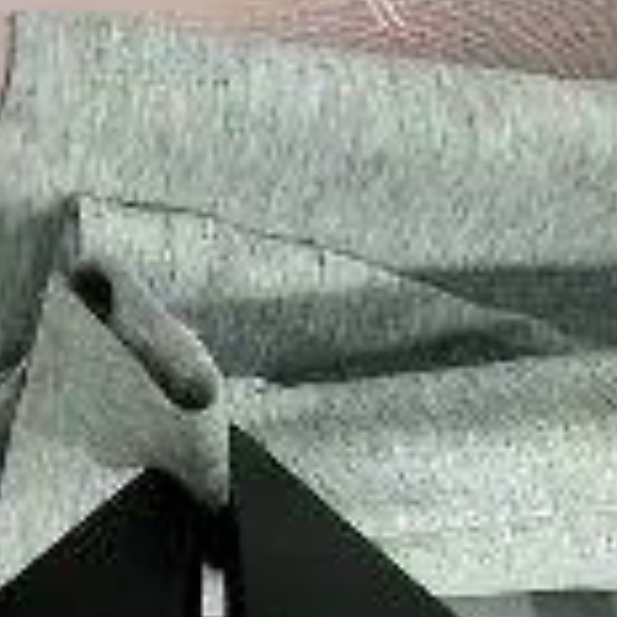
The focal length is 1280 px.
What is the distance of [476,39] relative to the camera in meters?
0.211

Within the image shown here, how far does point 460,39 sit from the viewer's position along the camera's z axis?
0.210 metres

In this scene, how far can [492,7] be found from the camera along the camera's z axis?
20.8 cm

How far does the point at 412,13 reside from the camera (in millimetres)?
205

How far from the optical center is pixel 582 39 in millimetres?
215

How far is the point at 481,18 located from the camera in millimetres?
209
